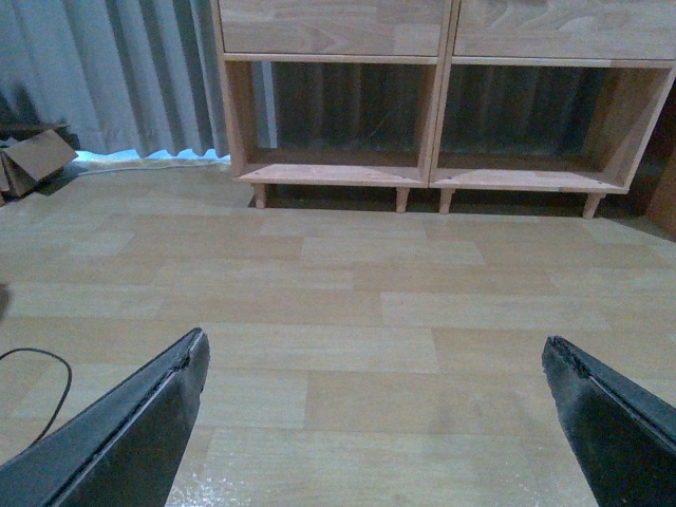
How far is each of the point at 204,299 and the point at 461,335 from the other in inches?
22.30

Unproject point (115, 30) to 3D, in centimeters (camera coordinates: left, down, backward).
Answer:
(82.0, -84.6, -154.3)

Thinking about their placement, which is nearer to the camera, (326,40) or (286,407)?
(286,407)

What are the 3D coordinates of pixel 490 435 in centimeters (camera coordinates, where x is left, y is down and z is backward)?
(-24.7, 28.5, -67.5)

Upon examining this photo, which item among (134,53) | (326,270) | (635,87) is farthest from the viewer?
(134,53)

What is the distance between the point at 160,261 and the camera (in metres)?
1.083

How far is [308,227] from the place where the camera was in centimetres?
126.5

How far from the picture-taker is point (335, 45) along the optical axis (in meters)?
1.104

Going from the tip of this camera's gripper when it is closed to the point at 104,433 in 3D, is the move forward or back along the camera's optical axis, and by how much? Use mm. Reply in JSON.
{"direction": "back", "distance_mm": 35}

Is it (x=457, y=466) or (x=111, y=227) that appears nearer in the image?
(x=457, y=466)

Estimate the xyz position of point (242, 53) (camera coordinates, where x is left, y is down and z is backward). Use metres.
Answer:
(0.254, -0.550, -1.121)

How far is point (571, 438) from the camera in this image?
9.0 cm

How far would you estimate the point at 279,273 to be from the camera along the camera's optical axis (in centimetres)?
104.9

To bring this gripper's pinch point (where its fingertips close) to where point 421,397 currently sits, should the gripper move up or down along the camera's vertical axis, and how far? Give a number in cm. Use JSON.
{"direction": "down", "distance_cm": 22.2}

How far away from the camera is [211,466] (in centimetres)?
62.5

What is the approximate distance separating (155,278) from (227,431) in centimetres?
48.8

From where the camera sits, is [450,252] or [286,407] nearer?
[286,407]

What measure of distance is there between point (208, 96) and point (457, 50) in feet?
3.229

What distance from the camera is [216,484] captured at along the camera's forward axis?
0.602 m

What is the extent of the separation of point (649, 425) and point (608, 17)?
4.389 ft

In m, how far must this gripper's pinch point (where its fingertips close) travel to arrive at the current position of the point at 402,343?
0.763

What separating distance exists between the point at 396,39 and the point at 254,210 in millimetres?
655

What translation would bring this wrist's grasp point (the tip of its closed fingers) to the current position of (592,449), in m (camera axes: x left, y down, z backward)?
(-0.043, 0.017, 0.017)

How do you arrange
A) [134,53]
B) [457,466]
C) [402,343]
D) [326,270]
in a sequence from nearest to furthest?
[457,466] → [402,343] → [326,270] → [134,53]

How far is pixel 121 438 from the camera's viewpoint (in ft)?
0.223

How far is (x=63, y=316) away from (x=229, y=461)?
1.746ft

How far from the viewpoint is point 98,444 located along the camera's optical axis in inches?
2.55
